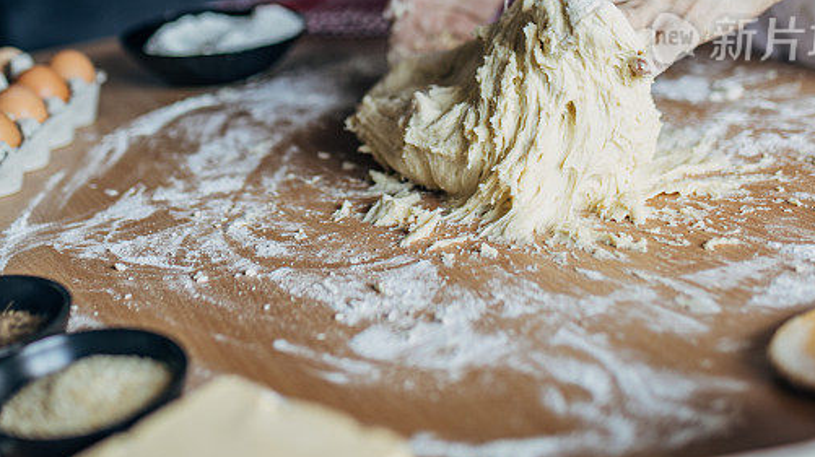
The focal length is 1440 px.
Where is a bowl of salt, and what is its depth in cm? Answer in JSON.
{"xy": [213, 43], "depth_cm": 130.3}
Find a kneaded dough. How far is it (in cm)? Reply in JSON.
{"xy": [526, 117], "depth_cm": 96.3}
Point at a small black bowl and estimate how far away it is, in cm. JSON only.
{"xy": [56, 361], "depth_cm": 77.0}
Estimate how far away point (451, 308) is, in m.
0.838
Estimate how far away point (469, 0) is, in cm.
127.7
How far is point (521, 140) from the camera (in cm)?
95.6
